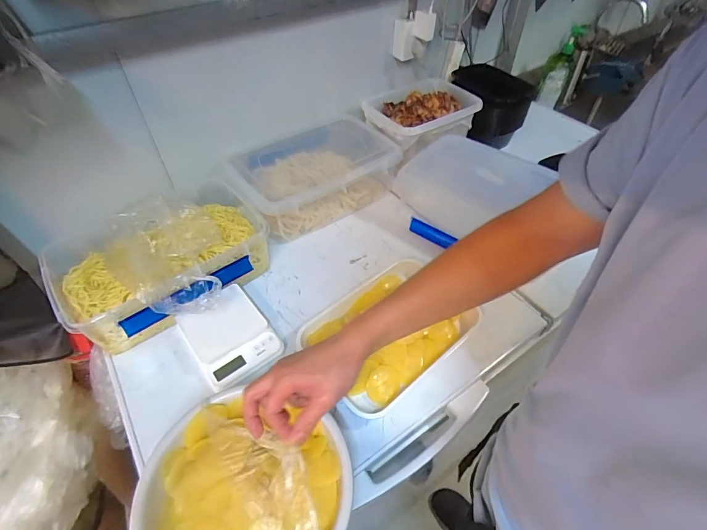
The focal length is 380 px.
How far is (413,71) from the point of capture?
1129 millimetres

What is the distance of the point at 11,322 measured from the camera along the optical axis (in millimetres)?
749

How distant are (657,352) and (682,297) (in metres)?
0.034

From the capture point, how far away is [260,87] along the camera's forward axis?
96.2 cm

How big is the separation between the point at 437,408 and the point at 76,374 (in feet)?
2.707

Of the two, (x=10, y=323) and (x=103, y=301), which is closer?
(x=103, y=301)

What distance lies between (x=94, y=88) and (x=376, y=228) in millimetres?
606

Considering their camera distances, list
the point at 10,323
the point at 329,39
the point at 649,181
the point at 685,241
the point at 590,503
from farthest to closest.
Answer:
the point at 329,39 → the point at 10,323 → the point at 590,503 → the point at 649,181 → the point at 685,241

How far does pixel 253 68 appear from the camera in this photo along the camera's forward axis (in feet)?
2.949

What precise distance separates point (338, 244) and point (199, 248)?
29.7 cm

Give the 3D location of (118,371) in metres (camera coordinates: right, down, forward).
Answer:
(-0.409, 0.186, 0.665)

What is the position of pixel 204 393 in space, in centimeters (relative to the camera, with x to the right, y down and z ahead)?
(-24.8, 21.4, 63.8)

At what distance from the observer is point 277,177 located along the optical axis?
0.911 meters

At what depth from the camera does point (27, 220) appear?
2.432 feet

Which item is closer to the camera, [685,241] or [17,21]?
[685,241]

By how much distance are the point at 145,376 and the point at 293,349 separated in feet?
0.820

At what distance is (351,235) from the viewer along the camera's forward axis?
34.65 inches

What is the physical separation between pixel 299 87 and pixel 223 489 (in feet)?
3.066

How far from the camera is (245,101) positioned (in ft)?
3.183

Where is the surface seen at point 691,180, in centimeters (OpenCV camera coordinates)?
(18.1, -4.5, 20.5)

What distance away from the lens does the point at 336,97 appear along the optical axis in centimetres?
111.3

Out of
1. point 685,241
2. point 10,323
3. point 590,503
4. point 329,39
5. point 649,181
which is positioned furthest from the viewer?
point 329,39
